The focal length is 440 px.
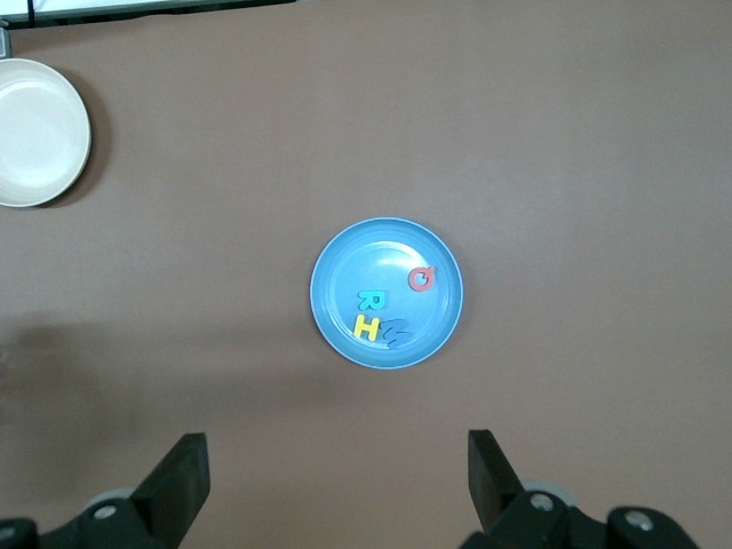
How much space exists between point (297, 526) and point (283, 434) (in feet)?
0.438

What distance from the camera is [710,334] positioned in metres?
0.575

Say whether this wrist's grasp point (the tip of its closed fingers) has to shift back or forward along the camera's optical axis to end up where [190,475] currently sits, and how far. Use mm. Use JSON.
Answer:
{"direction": "back", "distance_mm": 31}

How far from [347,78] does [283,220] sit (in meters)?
0.208

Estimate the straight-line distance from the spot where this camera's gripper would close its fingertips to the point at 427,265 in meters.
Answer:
0.437

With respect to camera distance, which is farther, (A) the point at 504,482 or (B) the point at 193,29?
(B) the point at 193,29

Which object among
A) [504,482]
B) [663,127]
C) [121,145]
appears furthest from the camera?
[121,145]

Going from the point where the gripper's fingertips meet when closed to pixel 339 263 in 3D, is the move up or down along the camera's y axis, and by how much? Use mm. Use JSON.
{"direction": "up", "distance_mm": 77}

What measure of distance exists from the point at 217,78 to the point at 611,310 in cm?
61.4

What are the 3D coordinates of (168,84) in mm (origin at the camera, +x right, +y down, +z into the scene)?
(-274, -264, 603)

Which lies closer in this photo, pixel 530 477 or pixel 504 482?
pixel 504 482

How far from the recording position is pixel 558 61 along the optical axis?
0.574 meters

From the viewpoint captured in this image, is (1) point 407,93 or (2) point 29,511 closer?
(1) point 407,93

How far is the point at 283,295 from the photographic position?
1.983 ft

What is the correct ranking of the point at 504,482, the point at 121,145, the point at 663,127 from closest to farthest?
1. the point at 504,482
2. the point at 663,127
3. the point at 121,145

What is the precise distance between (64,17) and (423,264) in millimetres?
601

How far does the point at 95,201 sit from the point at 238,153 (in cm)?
21.5

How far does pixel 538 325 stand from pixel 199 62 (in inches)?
22.83

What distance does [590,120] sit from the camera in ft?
1.885

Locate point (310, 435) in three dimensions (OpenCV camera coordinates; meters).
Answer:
(-0.080, 0.219, 0.608)

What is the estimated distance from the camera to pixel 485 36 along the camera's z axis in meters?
0.579

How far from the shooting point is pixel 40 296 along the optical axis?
623mm

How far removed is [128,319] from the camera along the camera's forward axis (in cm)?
61.7

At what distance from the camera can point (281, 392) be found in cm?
60.9

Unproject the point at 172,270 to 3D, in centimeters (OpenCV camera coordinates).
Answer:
(-27.2, -0.8, 61.2)

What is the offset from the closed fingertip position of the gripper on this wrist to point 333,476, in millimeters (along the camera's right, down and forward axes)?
(-38, 217, 445)

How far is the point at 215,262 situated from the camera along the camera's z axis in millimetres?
608
